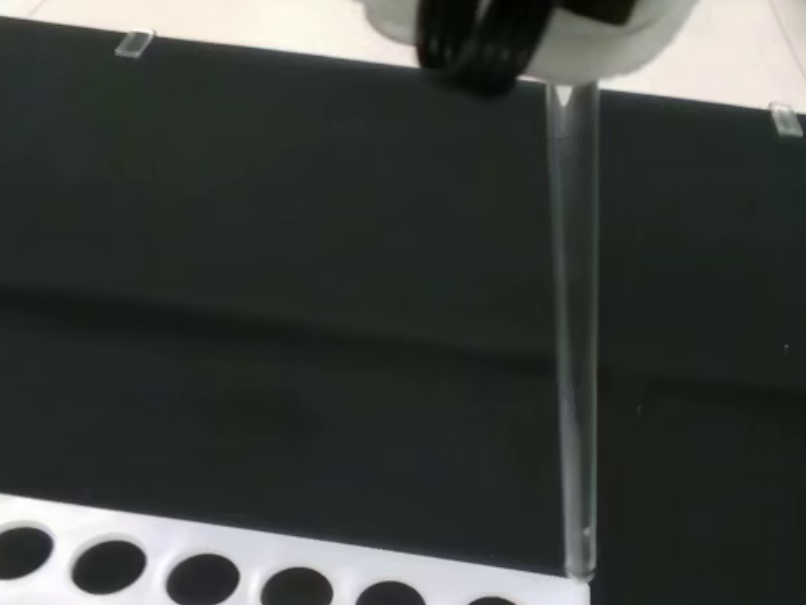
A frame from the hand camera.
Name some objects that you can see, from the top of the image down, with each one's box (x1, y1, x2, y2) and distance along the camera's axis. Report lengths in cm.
1. clear plastic clip: [114, 29, 155, 59]; 76.1 cm
2. clear plastic clip: [768, 103, 803, 137]; 77.0 cm

